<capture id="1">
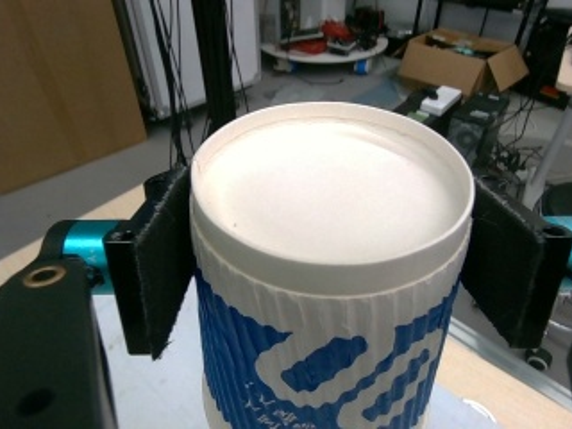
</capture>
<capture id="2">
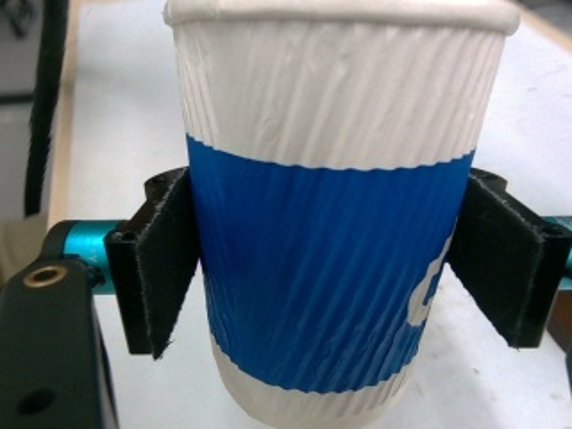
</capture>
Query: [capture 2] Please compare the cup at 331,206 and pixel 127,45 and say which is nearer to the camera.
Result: cup at 331,206
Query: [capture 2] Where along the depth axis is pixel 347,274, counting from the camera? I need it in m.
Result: 0.07
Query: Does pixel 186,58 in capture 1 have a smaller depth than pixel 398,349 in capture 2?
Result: no
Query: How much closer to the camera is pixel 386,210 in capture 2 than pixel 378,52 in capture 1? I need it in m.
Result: 2.71
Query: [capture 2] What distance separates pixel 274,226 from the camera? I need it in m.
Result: 0.07
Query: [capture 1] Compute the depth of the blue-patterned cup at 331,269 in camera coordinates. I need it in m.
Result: 0.06
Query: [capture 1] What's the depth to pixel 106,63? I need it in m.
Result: 1.77
